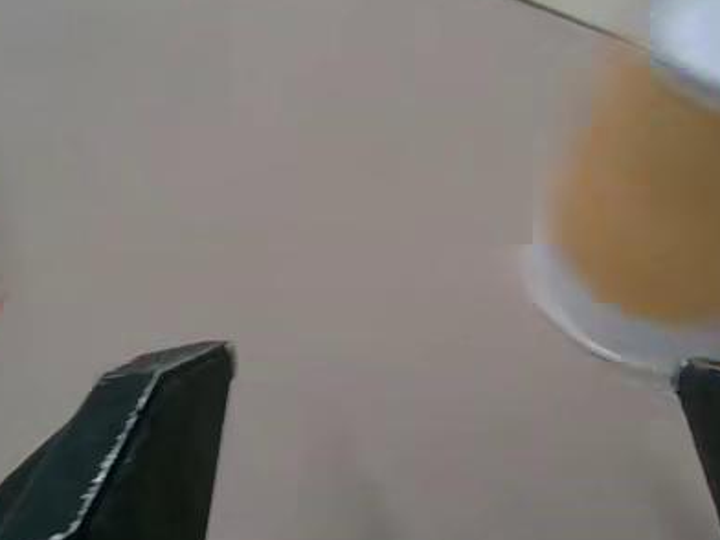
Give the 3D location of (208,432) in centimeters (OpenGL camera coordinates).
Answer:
(-1.9, -2.0, -9.0)

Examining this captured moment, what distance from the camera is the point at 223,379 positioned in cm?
9.9

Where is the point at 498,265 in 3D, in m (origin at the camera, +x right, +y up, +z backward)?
(0.041, 0.001, -0.214)

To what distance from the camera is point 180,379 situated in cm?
8.0

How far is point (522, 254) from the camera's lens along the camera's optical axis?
0.710ft

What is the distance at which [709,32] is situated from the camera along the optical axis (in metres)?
0.154

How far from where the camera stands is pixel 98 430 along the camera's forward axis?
6.8 cm

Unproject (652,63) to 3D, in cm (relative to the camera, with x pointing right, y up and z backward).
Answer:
(6.3, 4.4, -15.6)

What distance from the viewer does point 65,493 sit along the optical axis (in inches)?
2.41

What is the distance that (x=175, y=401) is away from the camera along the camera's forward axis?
0.077 m

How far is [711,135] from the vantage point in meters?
0.152

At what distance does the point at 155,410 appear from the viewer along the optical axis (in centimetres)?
7.2

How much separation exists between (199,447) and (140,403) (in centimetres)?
1.6
